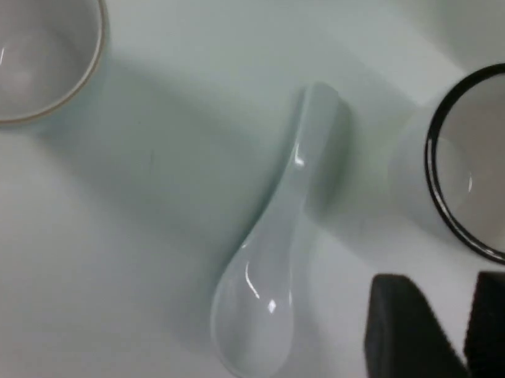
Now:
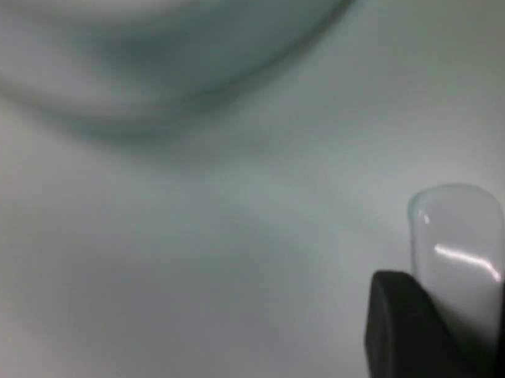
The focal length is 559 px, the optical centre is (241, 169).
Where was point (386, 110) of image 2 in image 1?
out of view
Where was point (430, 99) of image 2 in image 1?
out of view
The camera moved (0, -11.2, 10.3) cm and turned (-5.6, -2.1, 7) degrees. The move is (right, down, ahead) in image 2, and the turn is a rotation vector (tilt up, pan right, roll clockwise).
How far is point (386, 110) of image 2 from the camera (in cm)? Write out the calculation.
Same point in image 1: out of view, so can't triangulate
Estimated depth ≈ 18.0 cm
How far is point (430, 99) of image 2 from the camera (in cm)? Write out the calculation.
Same point in image 1: out of view, so can't triangulate
Estimated depth ≈ 18.0 cm
